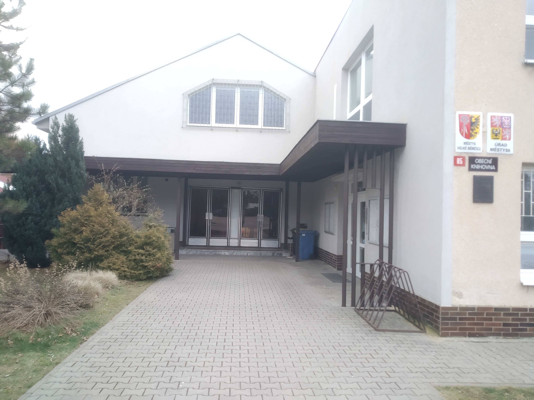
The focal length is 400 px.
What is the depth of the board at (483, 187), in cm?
586.4
